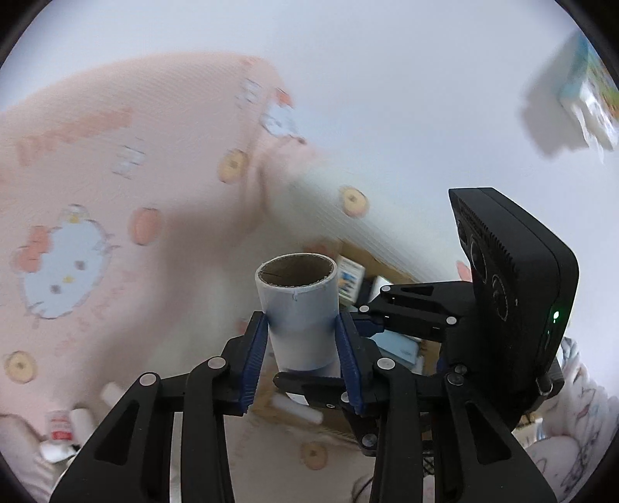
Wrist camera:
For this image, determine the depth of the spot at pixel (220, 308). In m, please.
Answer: 0.422 metres
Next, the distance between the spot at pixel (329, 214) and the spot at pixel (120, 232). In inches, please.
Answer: 14.0 inches
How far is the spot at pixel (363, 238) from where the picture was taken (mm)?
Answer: 398 millimetres
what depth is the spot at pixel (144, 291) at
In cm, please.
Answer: 34.0 centimetres
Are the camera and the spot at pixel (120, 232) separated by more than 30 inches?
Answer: no
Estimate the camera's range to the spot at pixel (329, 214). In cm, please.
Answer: 41.8 centimetres
